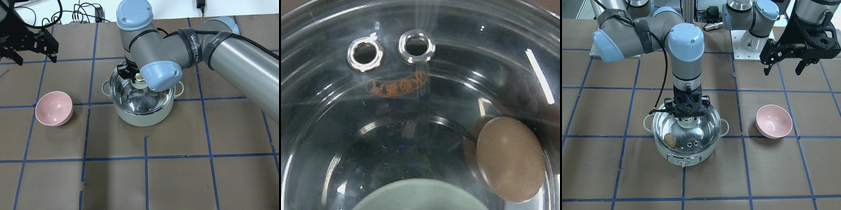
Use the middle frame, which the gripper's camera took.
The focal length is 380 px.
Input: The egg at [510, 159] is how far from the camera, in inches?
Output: 9.7
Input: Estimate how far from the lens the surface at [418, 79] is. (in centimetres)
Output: 24.9
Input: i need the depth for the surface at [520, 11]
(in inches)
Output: 7.8
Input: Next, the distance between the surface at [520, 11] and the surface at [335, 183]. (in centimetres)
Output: 17.4
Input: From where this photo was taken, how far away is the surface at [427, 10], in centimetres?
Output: 20.4
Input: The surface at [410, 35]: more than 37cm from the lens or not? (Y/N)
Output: N
